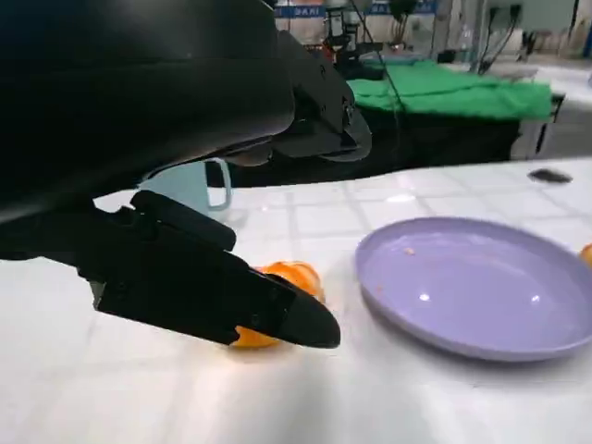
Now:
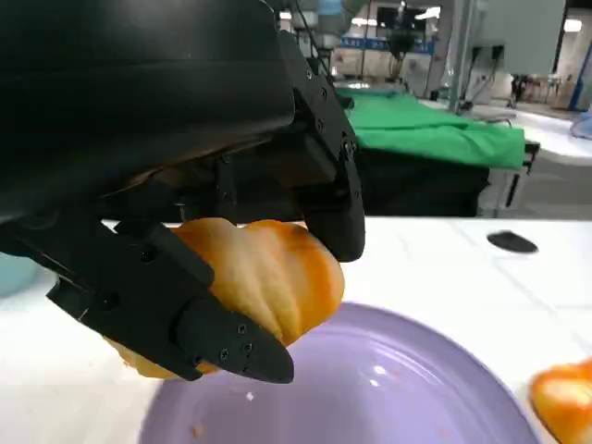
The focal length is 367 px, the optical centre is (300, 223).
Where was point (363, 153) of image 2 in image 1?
[409, 117]
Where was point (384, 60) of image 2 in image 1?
[386, 24]
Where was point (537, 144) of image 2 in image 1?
[562, 96]
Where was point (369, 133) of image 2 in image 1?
[412, 99]
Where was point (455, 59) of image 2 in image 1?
[473, 22]
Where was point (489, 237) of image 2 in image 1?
[530, 174]
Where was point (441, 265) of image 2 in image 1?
[497, 196]
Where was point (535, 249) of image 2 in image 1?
[570, 179]
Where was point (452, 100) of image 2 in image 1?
[473, 61]
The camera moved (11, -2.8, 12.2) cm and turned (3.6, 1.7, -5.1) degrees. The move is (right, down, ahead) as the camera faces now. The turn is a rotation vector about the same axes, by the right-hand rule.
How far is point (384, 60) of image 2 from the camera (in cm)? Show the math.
Match in image 1: (386, 24)
Lens distortion: small
Corrected for the turn = (386, 24) rotated by (-3.6, -1.7, 5.1) degrees = (388, 62)
Parallax in x = 388 − 384 = 4 px, too small to triangulate
Depth ≈ 473.8 cm
